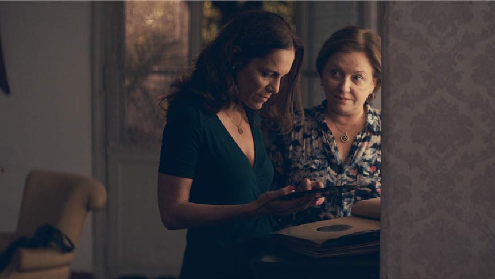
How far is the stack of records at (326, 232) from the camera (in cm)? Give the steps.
Edge pixels: (273, 240), (380, 224)
Real size ≈ 24.0 cm
Apparent size = √((380 − 273)² + (240 − 224)²) = 108 px
Focal length ≈ 1290 px
Depth = focal length × real size ÷ apparent size = 1290 × 24.0 ÷ 108 = 286.7 cm
